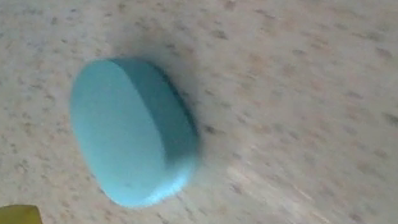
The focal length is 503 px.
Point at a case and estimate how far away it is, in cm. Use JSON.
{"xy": [132, 132], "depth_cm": 18.2}
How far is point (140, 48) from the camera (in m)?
0.21
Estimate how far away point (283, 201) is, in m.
0.18
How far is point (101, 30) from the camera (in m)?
0.23
